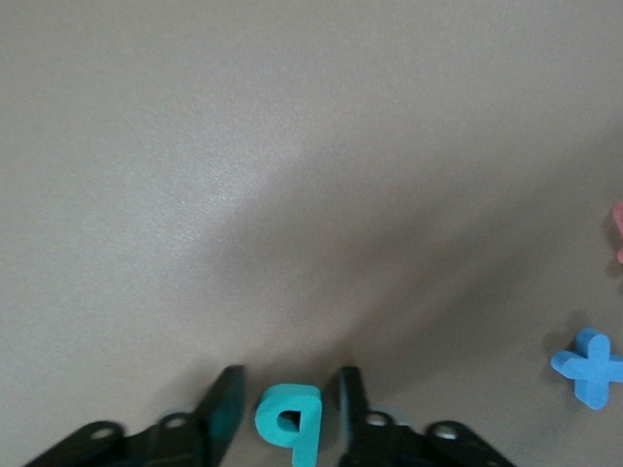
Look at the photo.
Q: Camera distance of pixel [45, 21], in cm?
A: That's 14.9 centimetres.
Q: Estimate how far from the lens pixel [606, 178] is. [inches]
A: 6.1 inches, roughly.
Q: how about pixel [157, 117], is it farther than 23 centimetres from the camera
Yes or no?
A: no
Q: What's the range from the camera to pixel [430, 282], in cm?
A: Around 15.4 centimetres.
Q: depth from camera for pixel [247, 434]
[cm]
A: It's 15.6 centimetres away.
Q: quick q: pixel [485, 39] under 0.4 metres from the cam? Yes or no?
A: yes
